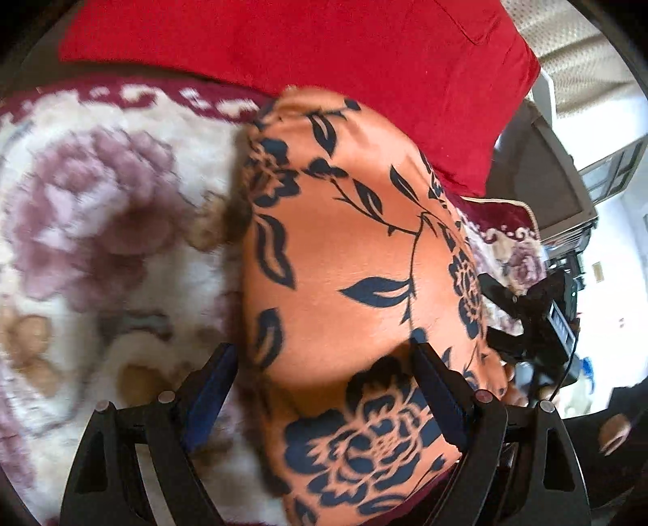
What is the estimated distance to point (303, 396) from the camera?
0.074 meters

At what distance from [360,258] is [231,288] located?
64mm

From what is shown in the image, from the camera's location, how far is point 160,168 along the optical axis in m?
0.104

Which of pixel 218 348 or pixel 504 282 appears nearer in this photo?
pixel 218 348

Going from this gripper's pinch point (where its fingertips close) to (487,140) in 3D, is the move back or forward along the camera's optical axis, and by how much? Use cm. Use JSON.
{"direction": "forward", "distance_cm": 20.6}

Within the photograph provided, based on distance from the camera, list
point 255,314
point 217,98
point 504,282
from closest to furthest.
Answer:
point 255,314, point 217,98, point 504,282

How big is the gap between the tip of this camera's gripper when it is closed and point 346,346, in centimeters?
5.4

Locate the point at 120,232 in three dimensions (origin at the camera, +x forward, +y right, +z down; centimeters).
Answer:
(8.6, -9.4, -2.1)

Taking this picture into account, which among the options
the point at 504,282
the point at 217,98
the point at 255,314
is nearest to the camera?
the point at 255,314

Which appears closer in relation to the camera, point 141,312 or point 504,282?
point 141,312

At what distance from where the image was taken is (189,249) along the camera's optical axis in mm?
105

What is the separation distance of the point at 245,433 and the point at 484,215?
0.538 metres

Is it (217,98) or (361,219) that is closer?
(361,219)

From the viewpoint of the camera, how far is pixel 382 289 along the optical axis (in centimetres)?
8.7

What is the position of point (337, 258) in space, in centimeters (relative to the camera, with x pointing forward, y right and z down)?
(8.3, 0.5, -0.6)

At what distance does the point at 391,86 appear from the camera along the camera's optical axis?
22.3cm

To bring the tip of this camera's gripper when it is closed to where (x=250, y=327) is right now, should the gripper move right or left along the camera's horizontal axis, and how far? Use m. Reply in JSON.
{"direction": "left", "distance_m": 0.024}

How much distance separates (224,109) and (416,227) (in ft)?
0.516

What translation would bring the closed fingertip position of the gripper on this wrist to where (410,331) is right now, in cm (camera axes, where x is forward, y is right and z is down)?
(-3.9, 3.5, -1.3)

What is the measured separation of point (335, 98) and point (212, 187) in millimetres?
79

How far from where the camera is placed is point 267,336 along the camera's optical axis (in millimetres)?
75

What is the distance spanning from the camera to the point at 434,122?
27.6 centimetres

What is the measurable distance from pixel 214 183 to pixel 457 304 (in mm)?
143

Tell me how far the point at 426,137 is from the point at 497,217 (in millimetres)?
274

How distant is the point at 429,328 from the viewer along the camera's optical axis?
97mm

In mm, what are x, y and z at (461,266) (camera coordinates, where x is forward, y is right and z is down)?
(119, 74, -6)

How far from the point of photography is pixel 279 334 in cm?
7.5
